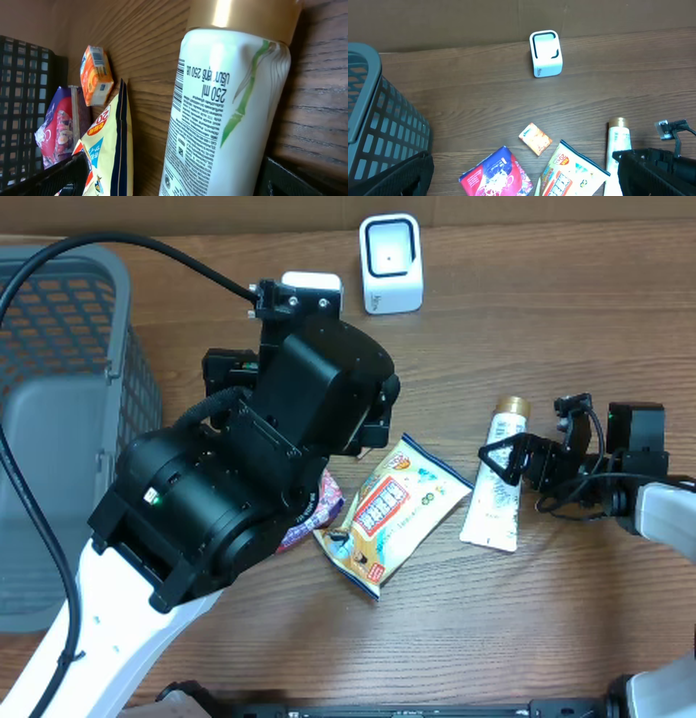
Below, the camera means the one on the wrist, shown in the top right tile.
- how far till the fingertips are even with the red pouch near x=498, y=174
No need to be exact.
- It's 211 millimeters.
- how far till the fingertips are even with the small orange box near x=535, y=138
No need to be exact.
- It's 303 millimeters.
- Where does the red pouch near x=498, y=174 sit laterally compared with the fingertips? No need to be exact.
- Best guess: 56 millimeters to the left.
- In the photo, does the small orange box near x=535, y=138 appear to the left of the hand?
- no
